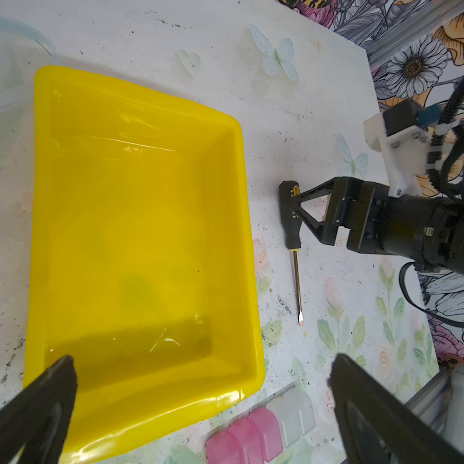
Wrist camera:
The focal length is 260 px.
Distance from the claw tips to the thin shaft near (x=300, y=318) is estimated at 30.3 cm.
The left-right offset of the screwdriver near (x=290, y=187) with respect to the end effector is 11.7 cm to the right.
The gripper's remaining advance to be level with the screwdriver is 29.1 cm.
